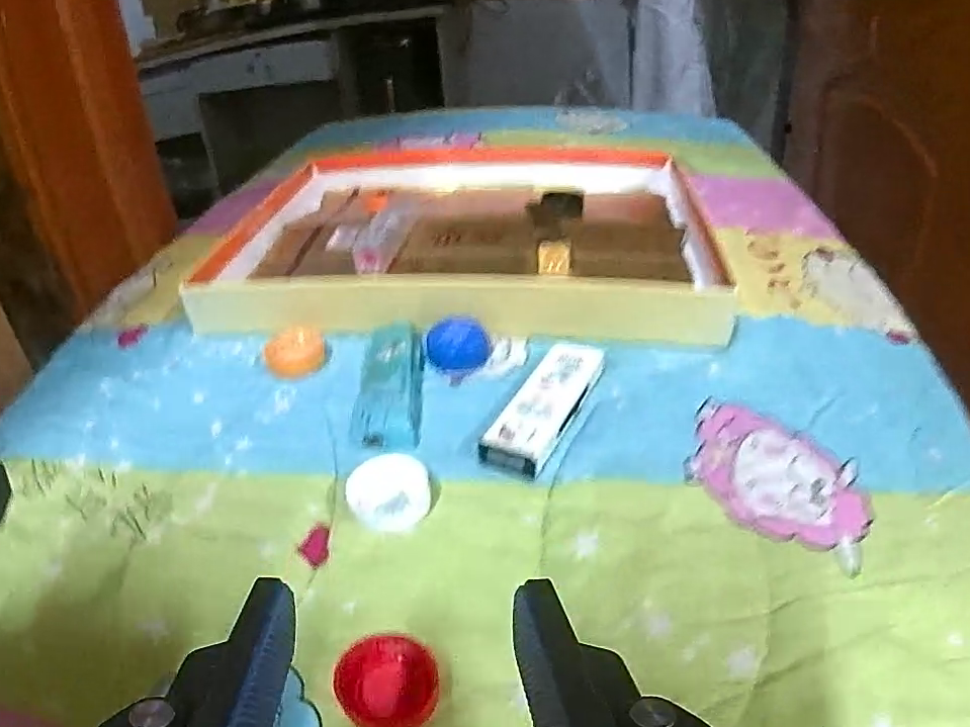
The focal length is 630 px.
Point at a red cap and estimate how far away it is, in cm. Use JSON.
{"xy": [388, 683], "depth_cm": 17.8}
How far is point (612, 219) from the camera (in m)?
0.399
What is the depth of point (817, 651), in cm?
16.2
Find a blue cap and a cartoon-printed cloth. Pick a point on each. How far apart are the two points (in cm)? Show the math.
Blue cap: pixel (456, 345), depth ≈ 29.2 cm
Cartoon-printed cloth: pixel (782, 518), depth ≈ 20.4 cm
Offset across the image ≈ 13.9 cm
Depth offset = 29.2 − 20.4 = 8.8 cm
Total distance = √(offset across the image² + depth offset²) = √(13.9² + 8.8²) = 16.5 cm
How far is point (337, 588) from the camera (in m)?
0.212
